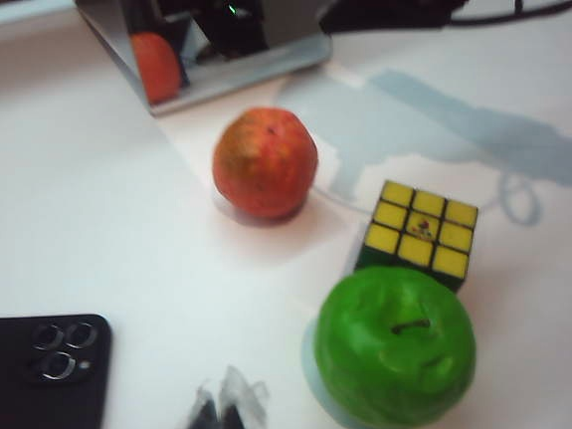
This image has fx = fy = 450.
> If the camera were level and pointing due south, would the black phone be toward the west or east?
East.
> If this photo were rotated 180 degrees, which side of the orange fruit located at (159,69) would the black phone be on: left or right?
Right.
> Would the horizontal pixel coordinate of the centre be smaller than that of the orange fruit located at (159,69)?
No.
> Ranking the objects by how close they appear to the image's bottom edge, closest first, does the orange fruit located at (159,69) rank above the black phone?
No.
